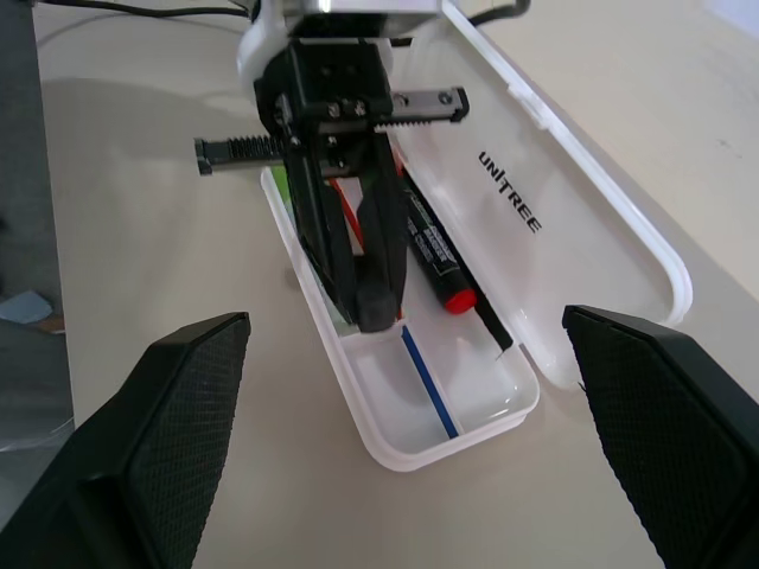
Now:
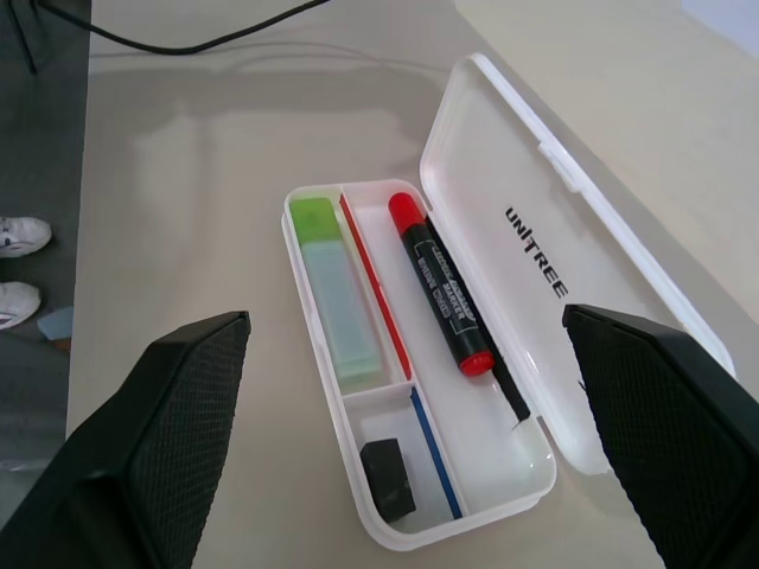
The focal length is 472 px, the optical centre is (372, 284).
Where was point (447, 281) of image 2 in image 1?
[428, 227]
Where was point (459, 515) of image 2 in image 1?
[455, 434]
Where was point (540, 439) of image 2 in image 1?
[522, 363]
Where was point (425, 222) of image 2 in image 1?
[401, 173]
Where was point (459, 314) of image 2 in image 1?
[441, 257]
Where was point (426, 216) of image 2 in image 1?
[402, 167]
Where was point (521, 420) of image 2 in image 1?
[504, 349]
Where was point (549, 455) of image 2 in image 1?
[532, 377]
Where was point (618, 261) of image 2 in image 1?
[586, 192]
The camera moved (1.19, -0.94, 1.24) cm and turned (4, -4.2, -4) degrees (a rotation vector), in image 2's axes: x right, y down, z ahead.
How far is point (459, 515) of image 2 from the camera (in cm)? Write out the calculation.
Match in image 1: (455, 434)
Lens distortion: small
Corrected for the turn = (455, 434) rotated by (-4, 4.2, 4) degrees = (481, 481)
Shift in y = 481 - 515 = -34 px
Pixels from centre = 481 - 284 = 197 px
Depth = (focal length * move down - pixels from centre * move ahead) / shift = (472 * (-0.94) - 197 * 1.24) / (-34) = (-443.68 - 244.28) / (-34) = -687.96 / (-34) = 20.2 cm
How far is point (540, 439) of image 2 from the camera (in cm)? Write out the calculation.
Match in image 1: (522, 363)
Lens distortion: small
Corrected for the turn = (522, 363) rotated by (-4, 4.2, 4) degrees = (556, 412)
Shift in y = 412 - 439 = -27 px
Pixels from centre = 412 - 284 = 128 px
Depth = (focal length * move down - pixels from centre * move ahead) / shift = (472 * (-0.94) - 128 * 1.24) / (-27) = (-443.68 - 158.72) / (-27) = -602.4 / (-27) = 22.3 cm
